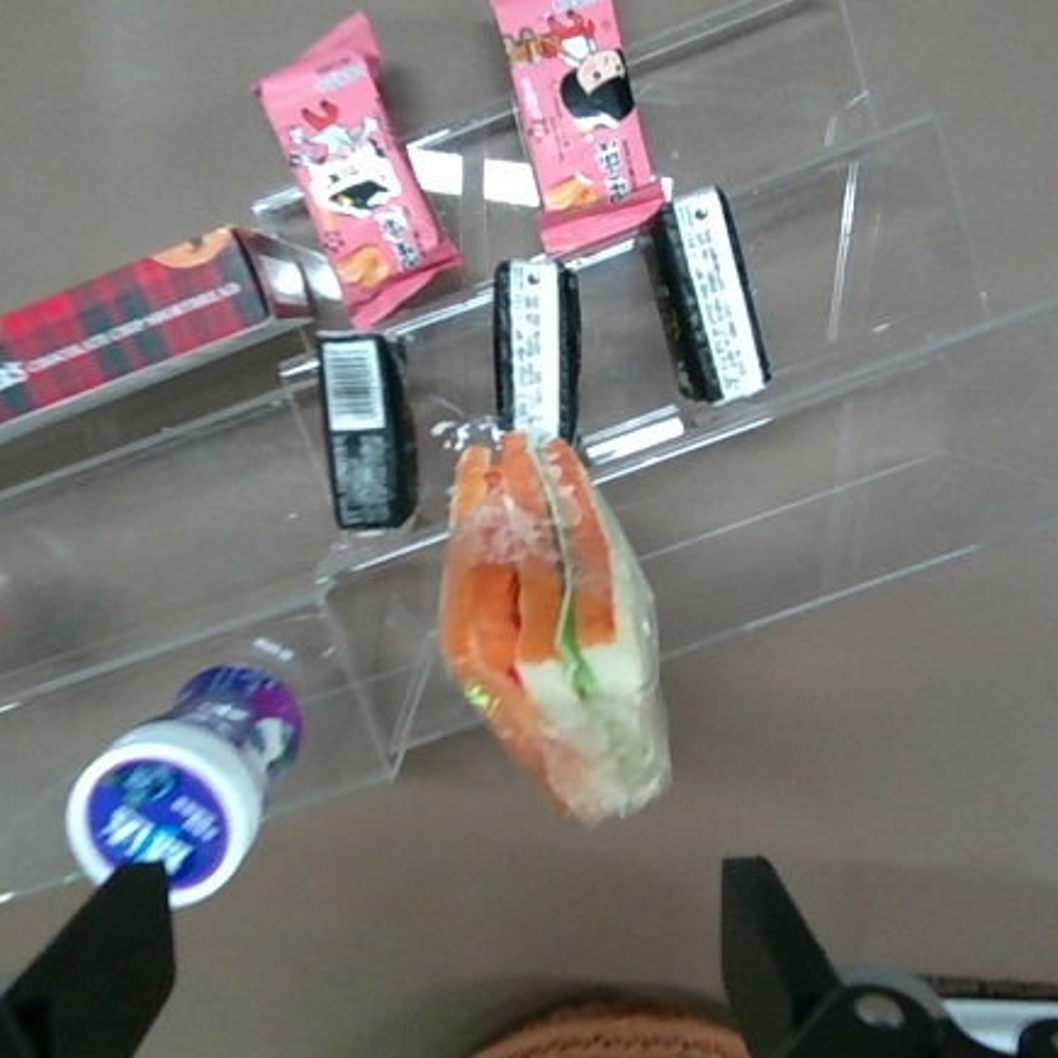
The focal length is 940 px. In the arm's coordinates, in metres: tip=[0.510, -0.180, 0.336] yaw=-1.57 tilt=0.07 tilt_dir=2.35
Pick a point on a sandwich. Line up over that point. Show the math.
Sandwich: pixel (555, 633)
Going straight down, the gripper lands at: (498, 672)
Offset right in the image: about 0.016 m
Offset up in the image: about 0.012 m
Image right, in the arm's axes = (cos(yaw), sin(yaw)) = (cos(-1.57), sin(-1.57)) = (0.001, -1.000)
Image up, in the arm's axes = (-sin(yaw), cos(yaw)) = (1.000, 0.001)
Move = offset right * image right + offset up * image up = 0.016 * (0.001, -1.000) + 0.012 * (1.000, 0.001) = (0.012, -0.016) m
Target = tip + move = (0.510, -0.180) + (0.012, -0.016) = (0.522, -0.196) m
Length of the move = sqrt(0.012^2 + (-0.016)^2) = 0.02000 m
Lined up before moving (within 0.02 m)? 0.02000 >= 0.02, so no
